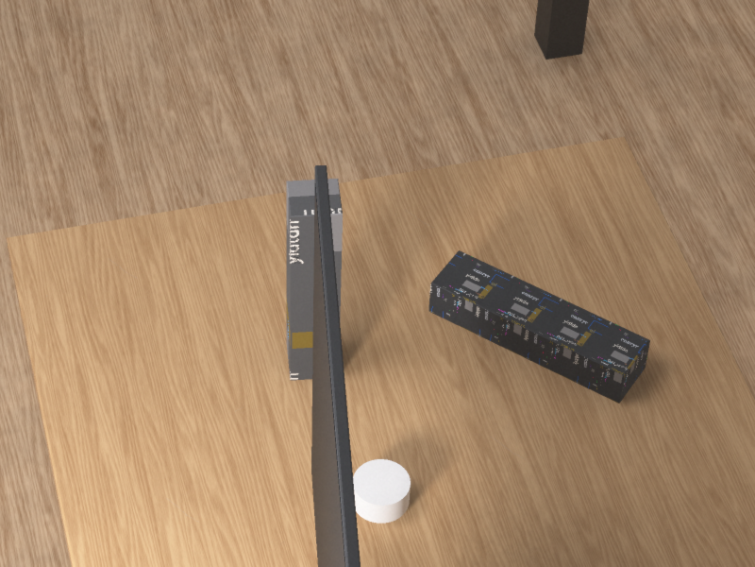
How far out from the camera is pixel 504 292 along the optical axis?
189.9 centimetres

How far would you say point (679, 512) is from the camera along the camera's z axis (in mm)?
1787

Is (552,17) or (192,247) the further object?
(552,17)

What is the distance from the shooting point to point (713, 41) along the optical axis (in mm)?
3501

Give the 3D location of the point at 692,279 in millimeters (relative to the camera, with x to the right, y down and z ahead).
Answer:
(294, -4, 1972)

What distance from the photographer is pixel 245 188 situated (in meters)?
3.23

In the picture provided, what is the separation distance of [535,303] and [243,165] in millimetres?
1432

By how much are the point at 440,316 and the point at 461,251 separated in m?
0.06

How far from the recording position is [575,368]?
1868 mm

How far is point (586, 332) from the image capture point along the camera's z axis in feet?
6.13

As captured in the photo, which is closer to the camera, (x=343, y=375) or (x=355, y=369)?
(x=343, y=375)

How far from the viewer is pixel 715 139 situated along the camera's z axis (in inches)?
131.44

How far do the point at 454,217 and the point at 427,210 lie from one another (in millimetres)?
28

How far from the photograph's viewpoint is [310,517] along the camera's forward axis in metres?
1.77

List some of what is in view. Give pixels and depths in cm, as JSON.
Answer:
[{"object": "box", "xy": [539, 326], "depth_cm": 187.3}]

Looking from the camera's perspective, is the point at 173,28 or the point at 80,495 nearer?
the point at 80,495

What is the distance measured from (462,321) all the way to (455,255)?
62 millimetres

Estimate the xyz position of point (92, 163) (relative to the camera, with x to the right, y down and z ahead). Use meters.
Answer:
(-0.439, -0.184, 3.258)
